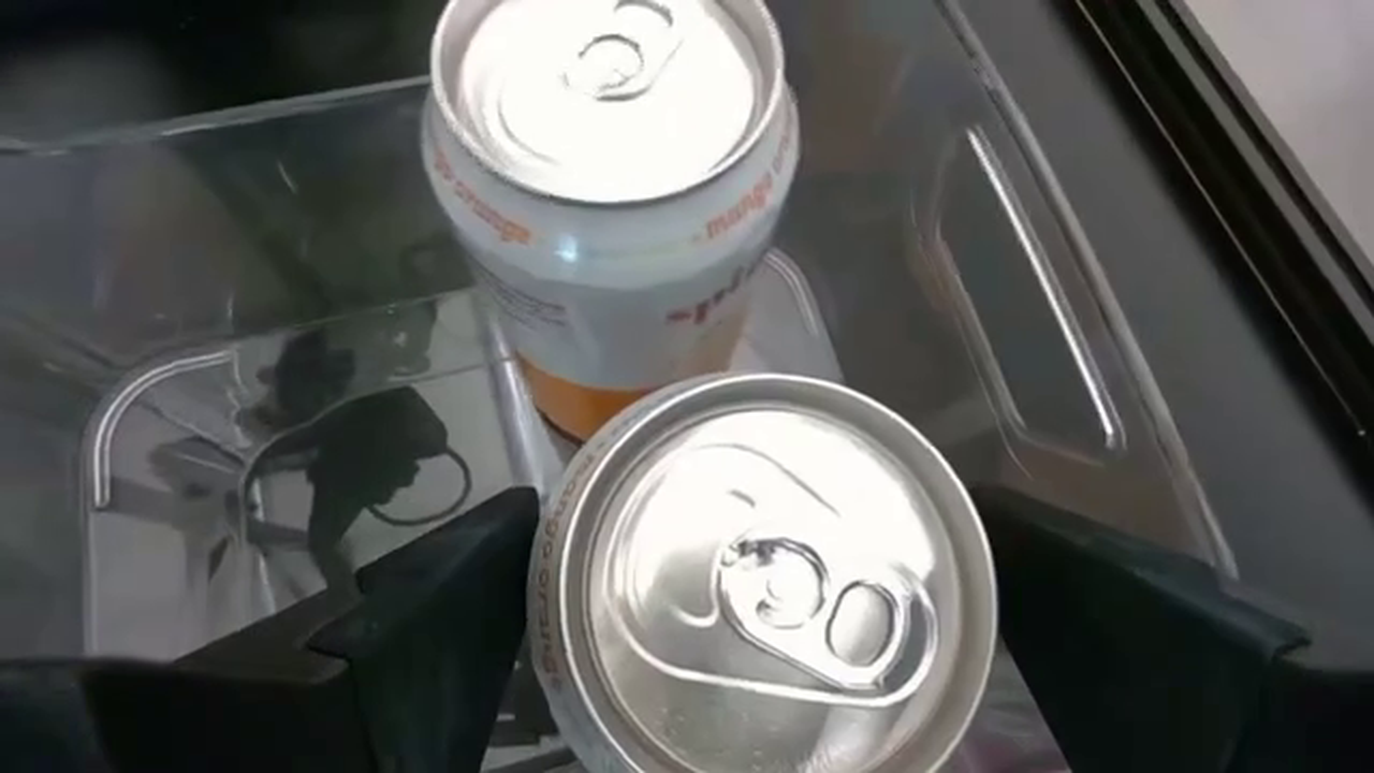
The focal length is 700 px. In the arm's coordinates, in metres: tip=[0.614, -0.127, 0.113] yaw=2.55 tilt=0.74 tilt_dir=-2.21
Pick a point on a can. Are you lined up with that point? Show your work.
Can: at (765, 600)
Where the gripper would land if it went straight down: (755, 511)
Error right in the picture: about -0.003 m
Error up in the picture: about -0.015 m
Picture right, in the arm's axes = (cos(yaw), sin(yaw)) = (cos(2.55), sin(2.55)) = (-0.830, 0.558)
Picture up, in the arm's axes = (-sin(yaw), cos(yaw)) = (-0.558, -0.830)
Move = error right * picture right + error up * picture up = -0.003 * (-0.830, 0.558) + (-0.015) * (-0.558, -0.830) = (0.011, 0.011) m
Target = tip + move = (0.614, -0.127) + (0.011, 0.011) = (0.625, -0.116) m
Distance to move = sqrt(0.011^2 + 0.011^2) = 0.016 m
Lined up (within 0.02 m)? 0.016 < 0.02, so yes
